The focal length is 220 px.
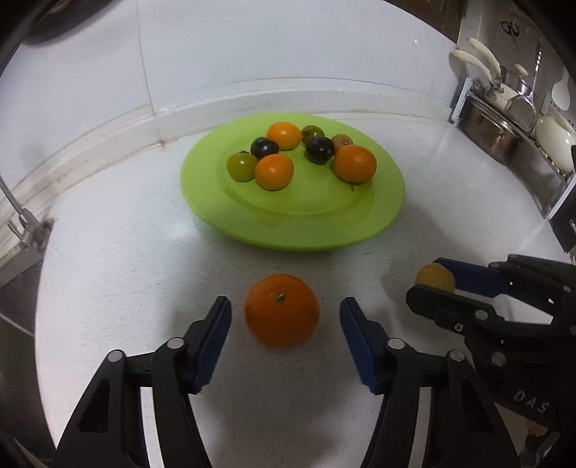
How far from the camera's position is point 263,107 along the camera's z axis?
27.9 cm

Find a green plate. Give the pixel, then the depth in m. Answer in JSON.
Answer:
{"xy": [295, 230], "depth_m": 0.155}

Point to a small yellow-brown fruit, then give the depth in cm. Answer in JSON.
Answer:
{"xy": [434, 275], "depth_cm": 10.5}

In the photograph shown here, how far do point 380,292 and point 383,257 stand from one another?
32mm

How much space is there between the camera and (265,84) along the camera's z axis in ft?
0.853

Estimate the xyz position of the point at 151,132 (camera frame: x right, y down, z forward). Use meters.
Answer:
(-0.183, -0.152, 0.233)

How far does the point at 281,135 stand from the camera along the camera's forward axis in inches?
8.38

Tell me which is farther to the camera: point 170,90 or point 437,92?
point 437,92

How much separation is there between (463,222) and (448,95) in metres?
0.491

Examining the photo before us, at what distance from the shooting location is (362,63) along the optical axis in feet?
0.888

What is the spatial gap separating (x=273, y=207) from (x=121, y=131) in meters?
0.245

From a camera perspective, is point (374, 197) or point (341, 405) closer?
point (341, 405)

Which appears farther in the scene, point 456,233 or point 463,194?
point 463,194

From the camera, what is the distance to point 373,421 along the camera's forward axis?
9.4 cm

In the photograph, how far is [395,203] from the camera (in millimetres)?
174

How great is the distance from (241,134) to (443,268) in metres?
0.242

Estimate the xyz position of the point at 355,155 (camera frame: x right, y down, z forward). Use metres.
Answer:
(0.061, -0.079, 0.178)

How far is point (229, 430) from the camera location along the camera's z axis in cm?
9.0

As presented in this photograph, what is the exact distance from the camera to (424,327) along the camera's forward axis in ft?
0.424

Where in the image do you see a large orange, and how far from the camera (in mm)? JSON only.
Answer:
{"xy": [282, 310], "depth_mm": 103}
